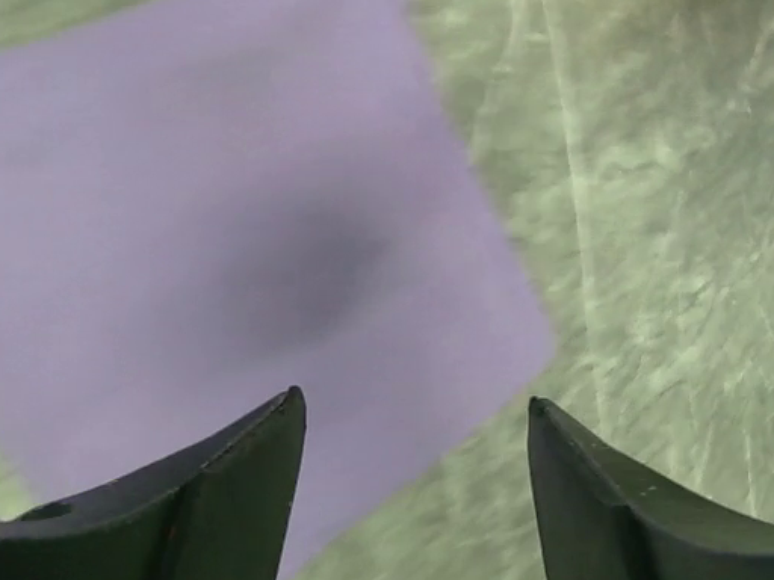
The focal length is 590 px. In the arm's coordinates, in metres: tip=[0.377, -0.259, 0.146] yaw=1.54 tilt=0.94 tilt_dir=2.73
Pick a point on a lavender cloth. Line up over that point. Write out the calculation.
Lavender cloth: pixel (222, 206)
Going straight down, the gripper lands at: (292, 364)
Offset right in the picture ≈ -0.030 m
Offset up in the picture ≈ 0.068 m
Picture right, in the arm's axes = (cos(yaw), sin(yaw)) = (cos(1.54), sin(1.54)) = (0.031, 1.000)
Picture up, in the arm's axes = (-sin(yaw), cos(yaw)) = (-1.000, 0.031)
Move = offset right × picture right + offset up × picture up = -0.030 × (0.031, 1.000) + 0.068 × (-1.000, 0.031) = (-0.069, -0.028) m
Goal = tip + move = (0.377, -0.259) + (-0.069, -0.028) = (0.308, -0.287) m
Distance to move = √((-0.069)² + (-0.028)²) = 0.074 m
Lined up to begin with (within 0.02 m)? 0.074 ≥ 0.02, so no
